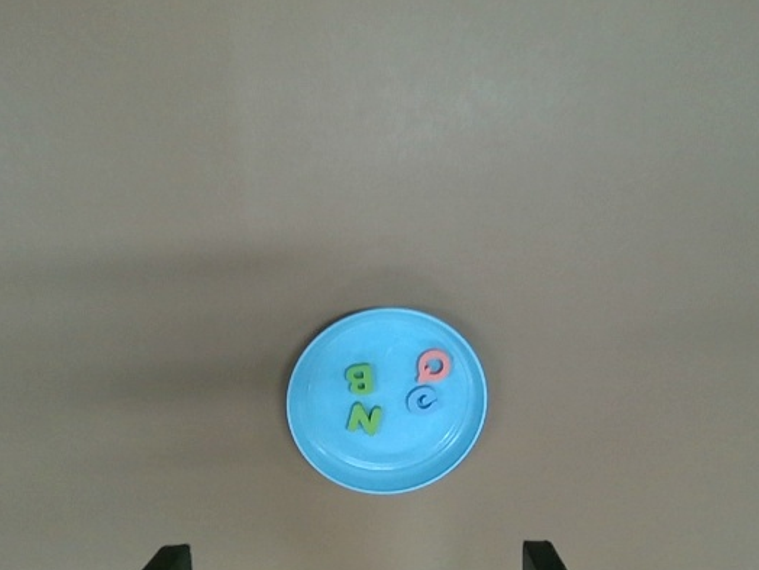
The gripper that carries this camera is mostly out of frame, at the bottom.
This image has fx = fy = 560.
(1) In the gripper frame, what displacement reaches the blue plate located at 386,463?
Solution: Right 0.6 cm, down 11.1 cm and forward 41.8 cm
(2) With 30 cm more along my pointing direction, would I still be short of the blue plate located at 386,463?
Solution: Yes
